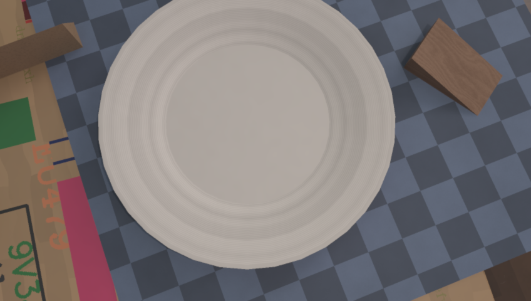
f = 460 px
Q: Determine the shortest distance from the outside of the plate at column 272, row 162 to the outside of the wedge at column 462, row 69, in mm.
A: About 25 mm.
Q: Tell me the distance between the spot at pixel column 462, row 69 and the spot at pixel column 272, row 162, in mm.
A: About 180 mm.
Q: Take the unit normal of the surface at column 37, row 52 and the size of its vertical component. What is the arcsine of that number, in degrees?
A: About 0°.
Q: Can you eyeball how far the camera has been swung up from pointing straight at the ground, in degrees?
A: About 11°.
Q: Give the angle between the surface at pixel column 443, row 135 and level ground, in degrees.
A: About 0°.
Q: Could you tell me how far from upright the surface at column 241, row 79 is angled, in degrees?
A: About 90°.
